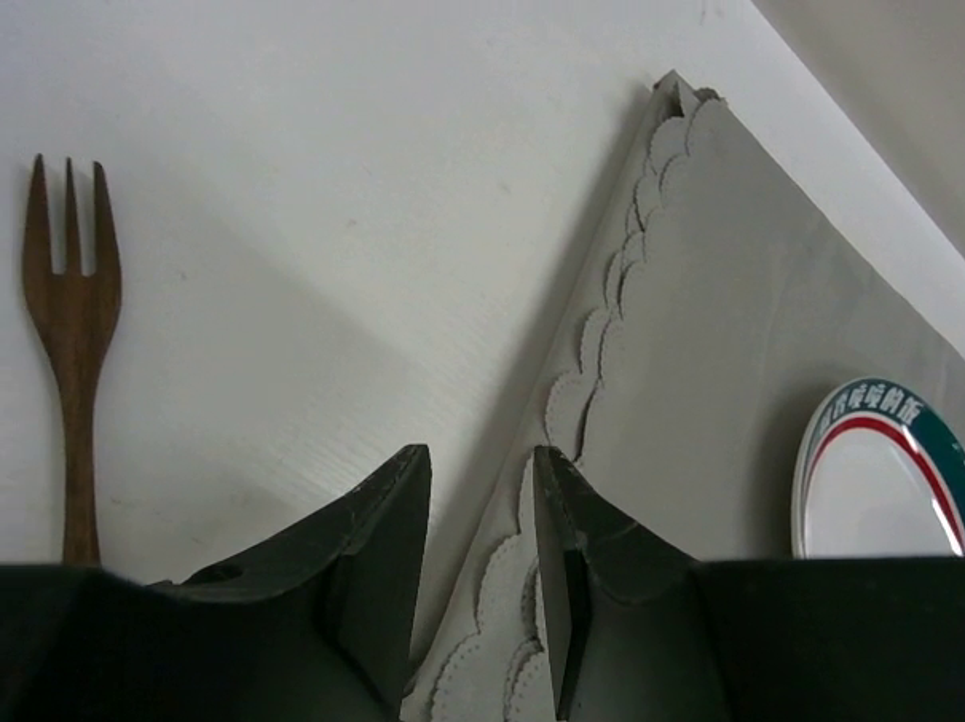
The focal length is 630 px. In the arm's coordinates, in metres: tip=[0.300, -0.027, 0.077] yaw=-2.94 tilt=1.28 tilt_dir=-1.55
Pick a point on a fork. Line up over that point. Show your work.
Fork: pixel (72, 306)
Spot straight below the gripper: (386, 502)
Error right in the image ≈ -0.098 m
Error up in the image ≈ 0.046 m
Image right, in the arm's axes = (cos(yaw), sin(yaw)) = (cos(-2.94), sin(-2.94)) = (-0.980, -0.200)
Image up, in the arm's axes = (-sin(yaw), cos(yaw)) = (0.200, -0.980)
Move = error right × image right + error up × image up = -0.098 × (-0.980, -0.200) + 0.046 × (0.200, -0.980) = (0.105, -0.025) m
New position = tip + move = (0.300, -0.027) + (0.105, -0.025) = (0.405, -0.052) m
Distance to move = √(0.105² + (-0.025)²) = 0.108 m
Lined up already (within 0.02 m)? 0.108 ≥ 0.02, so no
